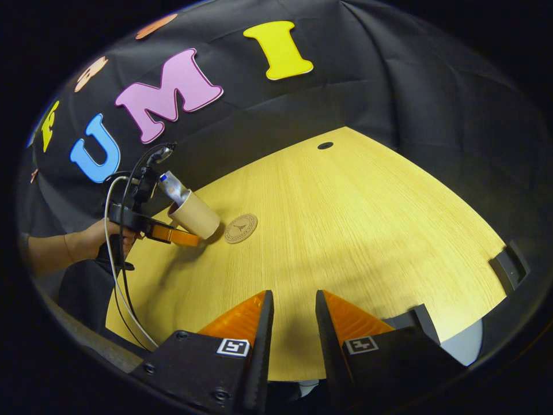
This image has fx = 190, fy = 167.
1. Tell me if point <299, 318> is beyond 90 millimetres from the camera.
yes
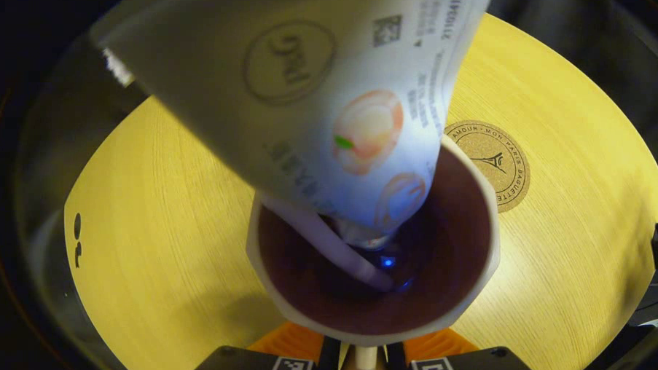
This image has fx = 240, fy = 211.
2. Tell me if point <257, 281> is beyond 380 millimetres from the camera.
no
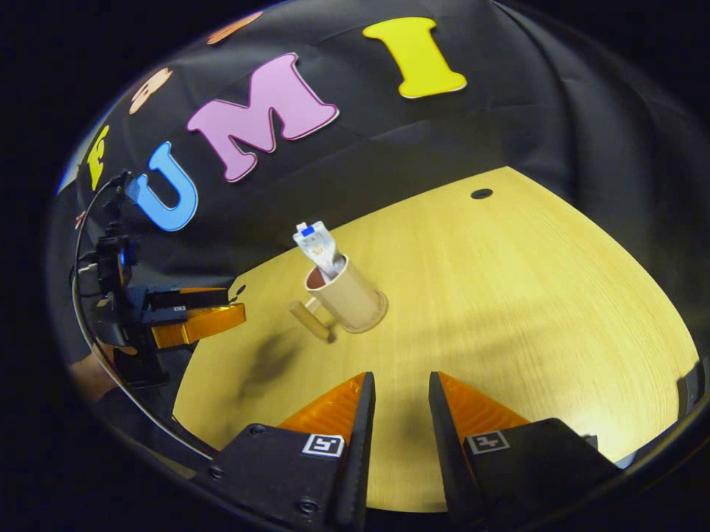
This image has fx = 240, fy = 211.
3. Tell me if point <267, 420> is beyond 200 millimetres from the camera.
yes
